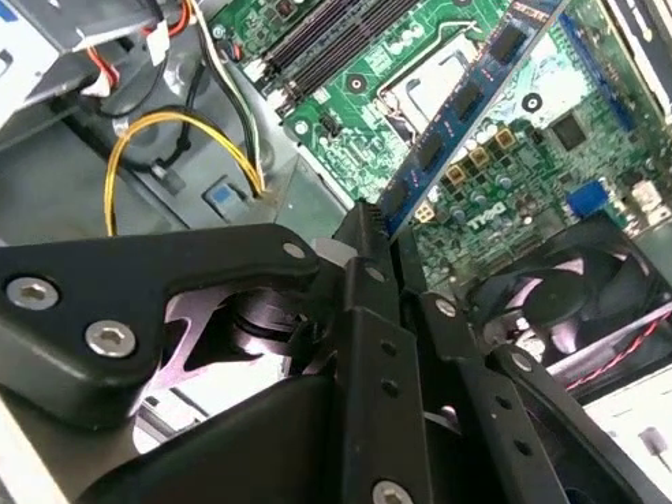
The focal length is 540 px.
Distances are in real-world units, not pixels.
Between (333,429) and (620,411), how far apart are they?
0.678 feet

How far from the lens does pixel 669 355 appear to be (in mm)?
227

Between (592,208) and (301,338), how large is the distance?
294 millimetres

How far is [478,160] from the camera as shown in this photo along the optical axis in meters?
0.340

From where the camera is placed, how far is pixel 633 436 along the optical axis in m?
0.456

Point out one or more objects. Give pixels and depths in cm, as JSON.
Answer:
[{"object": "ram", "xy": [476, 89], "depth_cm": 15.2}]

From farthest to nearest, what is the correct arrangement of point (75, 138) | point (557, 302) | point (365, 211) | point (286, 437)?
point (75, 138) → point (557, 302) → point (365, 211) → point (286, 437)

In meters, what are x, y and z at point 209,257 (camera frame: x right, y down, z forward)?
(-0.023, 0.001, 0.097)

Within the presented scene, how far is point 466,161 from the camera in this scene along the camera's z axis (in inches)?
13.63

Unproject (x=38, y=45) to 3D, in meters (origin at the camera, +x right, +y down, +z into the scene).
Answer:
(-0.102, -0.071, 0.187)

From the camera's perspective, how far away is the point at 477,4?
30.3cm

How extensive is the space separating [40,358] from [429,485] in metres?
0.051

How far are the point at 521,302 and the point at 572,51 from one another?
0.484 feet

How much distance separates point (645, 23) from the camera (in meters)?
0.240

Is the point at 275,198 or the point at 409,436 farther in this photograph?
the point at 275,198

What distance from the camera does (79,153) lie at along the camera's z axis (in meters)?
0.341

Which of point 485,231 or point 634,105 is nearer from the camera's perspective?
point 634,105

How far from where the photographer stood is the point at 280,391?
82 millimetres
